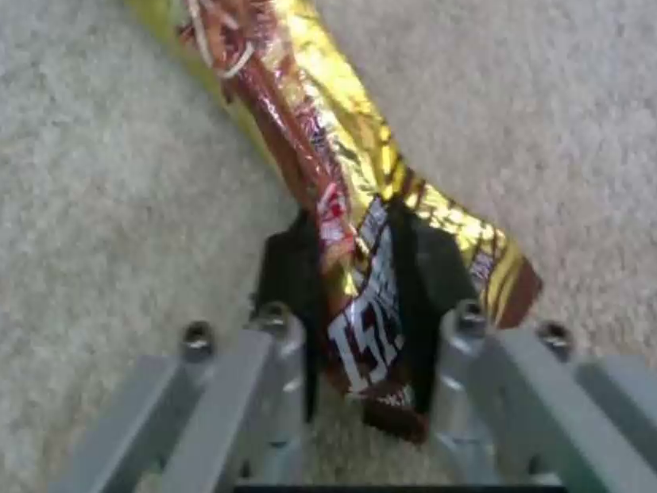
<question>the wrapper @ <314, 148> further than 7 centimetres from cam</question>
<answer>Yep</answer>
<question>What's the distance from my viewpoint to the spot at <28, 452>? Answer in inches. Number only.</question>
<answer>4.6</answer>
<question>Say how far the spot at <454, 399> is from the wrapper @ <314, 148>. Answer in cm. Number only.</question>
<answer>6.3</answer>
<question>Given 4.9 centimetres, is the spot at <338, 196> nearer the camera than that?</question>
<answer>Nope</answer>
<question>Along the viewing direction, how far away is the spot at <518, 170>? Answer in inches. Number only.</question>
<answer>5.2</answer>
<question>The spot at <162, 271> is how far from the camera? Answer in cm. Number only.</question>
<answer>12.6</answer>
